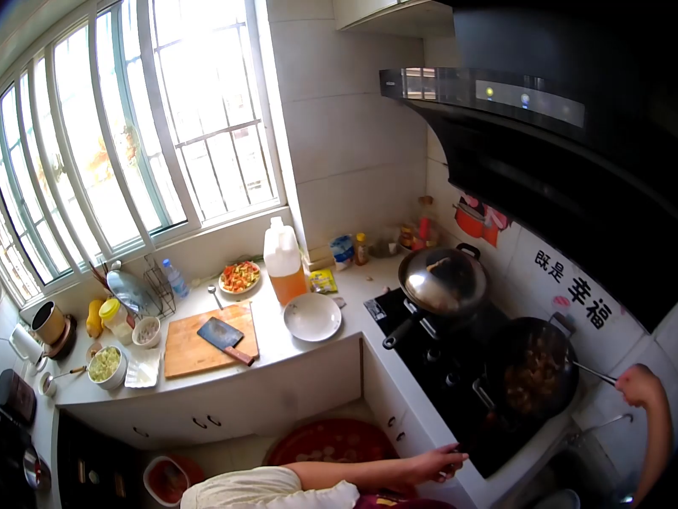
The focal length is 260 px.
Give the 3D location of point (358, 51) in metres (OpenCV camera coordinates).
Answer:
(0.075, -0.717, 0.715)

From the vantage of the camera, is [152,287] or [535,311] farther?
[152,287]

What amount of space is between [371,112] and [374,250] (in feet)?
1.918

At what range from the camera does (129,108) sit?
2.214 ft

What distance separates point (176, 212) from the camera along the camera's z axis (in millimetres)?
1053

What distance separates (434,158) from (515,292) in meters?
0.643

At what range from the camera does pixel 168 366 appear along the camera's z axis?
746mm

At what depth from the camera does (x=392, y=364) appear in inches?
30.11

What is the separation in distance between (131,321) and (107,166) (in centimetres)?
68.6

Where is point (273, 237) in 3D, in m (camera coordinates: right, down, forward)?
(-0.225, -0.060, 0.882)

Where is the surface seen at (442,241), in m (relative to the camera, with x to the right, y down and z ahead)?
(0.485, -0.061, 1.151)

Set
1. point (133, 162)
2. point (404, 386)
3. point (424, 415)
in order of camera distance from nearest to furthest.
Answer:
1. point (424, 415)
2. point (404, 386)
3. point (133, 162)

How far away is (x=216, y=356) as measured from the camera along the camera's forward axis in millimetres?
796

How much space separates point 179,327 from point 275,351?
0.467 m

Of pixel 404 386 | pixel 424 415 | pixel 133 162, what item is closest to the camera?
pixel 424 415

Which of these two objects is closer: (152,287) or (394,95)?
(394,95)

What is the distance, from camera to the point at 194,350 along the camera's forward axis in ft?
2.673

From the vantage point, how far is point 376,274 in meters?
1.076

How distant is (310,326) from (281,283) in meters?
0.203

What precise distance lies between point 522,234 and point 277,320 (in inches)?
36.81

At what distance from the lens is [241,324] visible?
0.908m

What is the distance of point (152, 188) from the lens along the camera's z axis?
2.980 ft

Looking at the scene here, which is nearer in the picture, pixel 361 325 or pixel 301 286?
pixel 361 325
